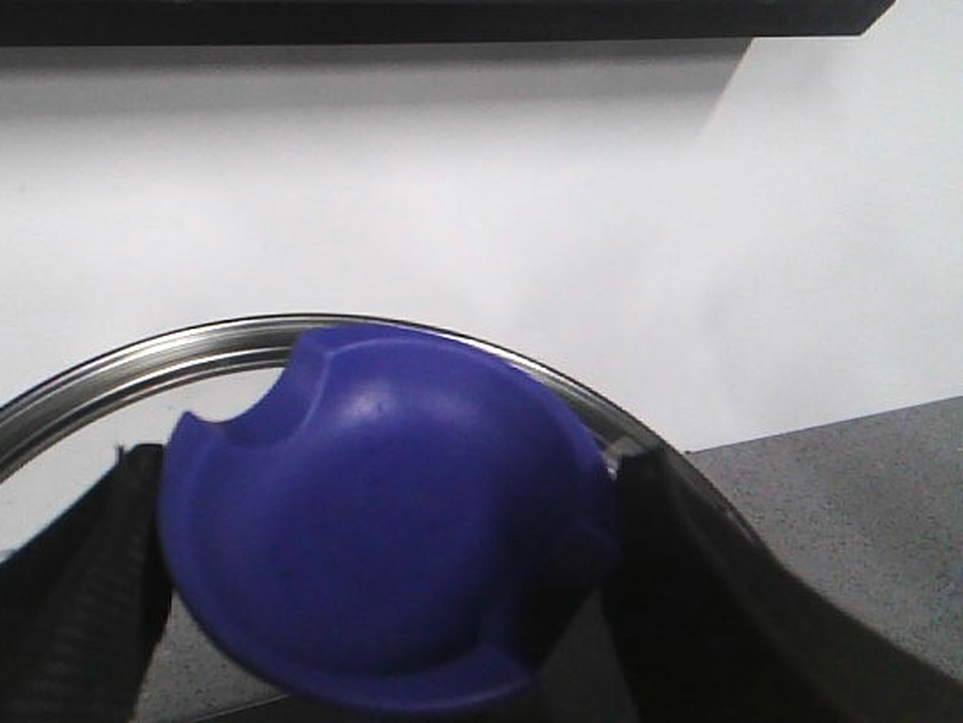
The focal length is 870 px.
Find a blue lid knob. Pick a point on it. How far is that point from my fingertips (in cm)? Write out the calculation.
Where the fingertips would meet: at (395, 511), depth ≈ 11.6 cm
Blue lid knob: at (371, 532), depth ≈ 11.2 cm
Ahead = object depth − fingertip depth = 11.2 − 11.6 = -0.4 cm
Right of the fingertips ≈ -0.3 cm
Down from the fingertips ≈ 0.1 cm
Total distance = √(ahead² + right² + down²) = √((-0.4)² + (-0.3)² + 0.1²) = 0.5 cm
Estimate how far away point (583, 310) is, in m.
0.516
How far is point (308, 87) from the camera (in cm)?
39.3
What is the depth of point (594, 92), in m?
0.451
